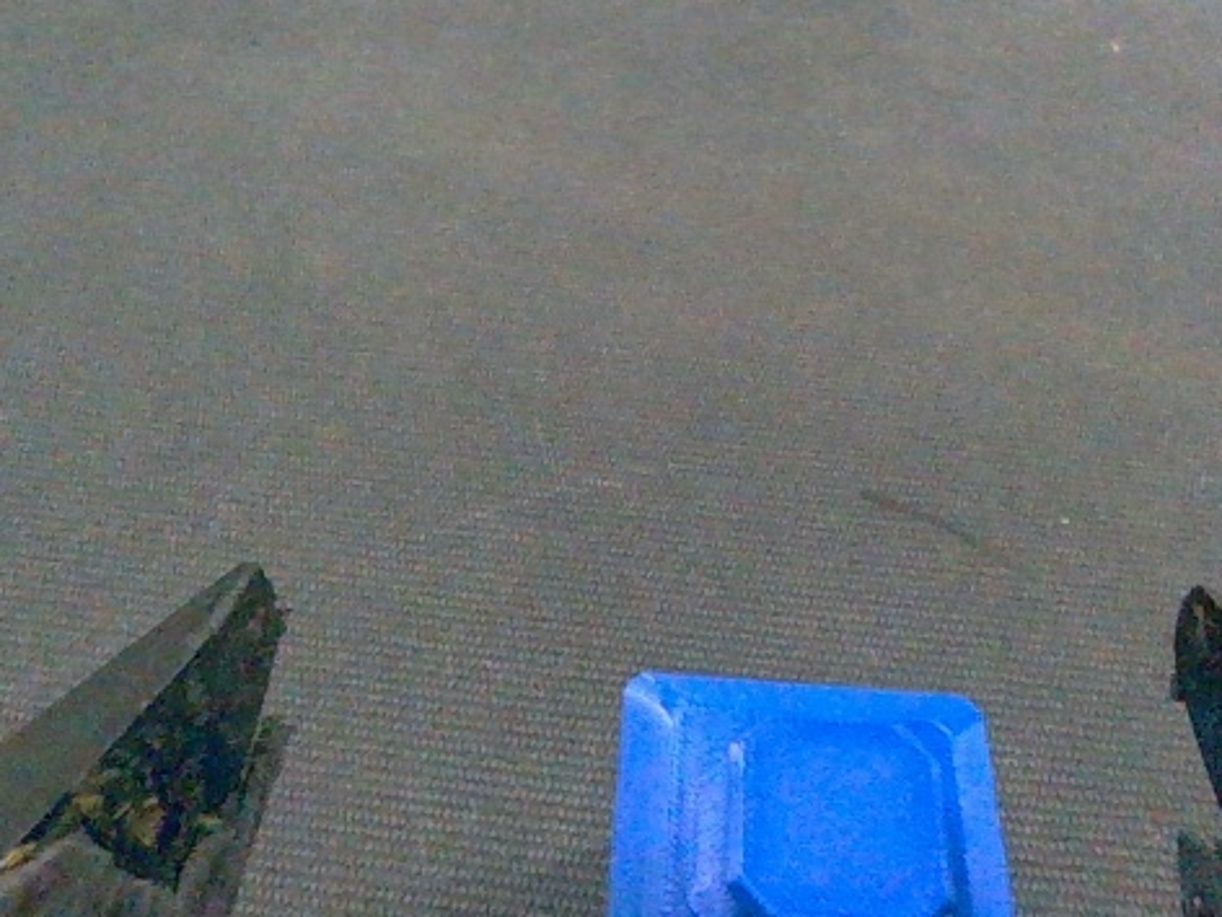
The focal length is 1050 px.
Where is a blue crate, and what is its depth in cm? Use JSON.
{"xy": [809, 830], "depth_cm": 10.1}
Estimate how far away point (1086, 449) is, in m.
0.252
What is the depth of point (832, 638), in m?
0.213
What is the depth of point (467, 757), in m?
0.193
